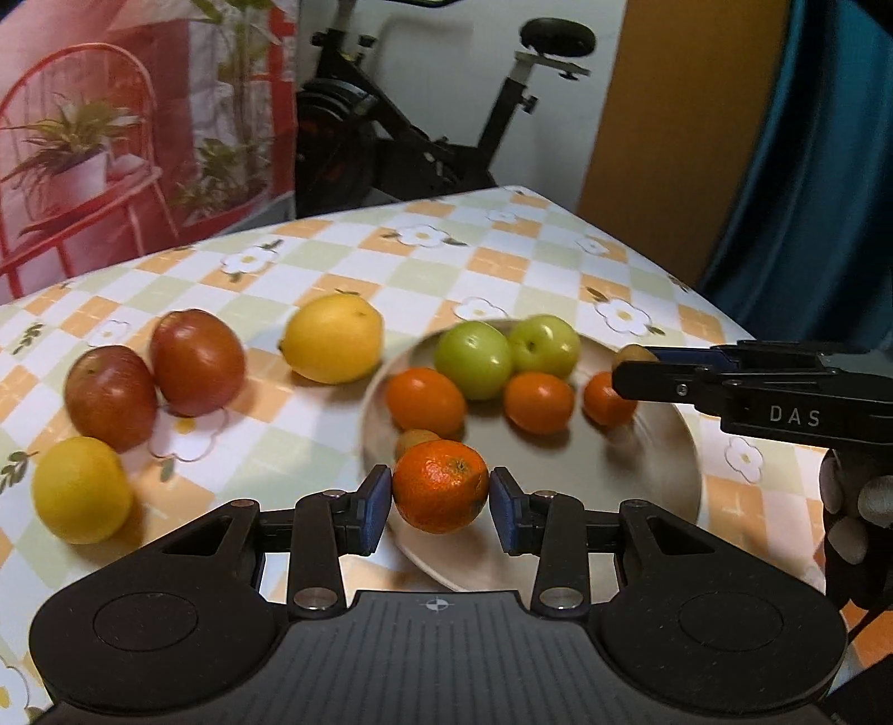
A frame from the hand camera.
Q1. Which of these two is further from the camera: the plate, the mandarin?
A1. the plate

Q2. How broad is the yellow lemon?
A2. about 6.4 centimetres

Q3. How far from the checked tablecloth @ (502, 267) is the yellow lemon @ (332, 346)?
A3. about 22.2 centimetres

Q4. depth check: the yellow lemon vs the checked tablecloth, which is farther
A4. the checked tablecloth

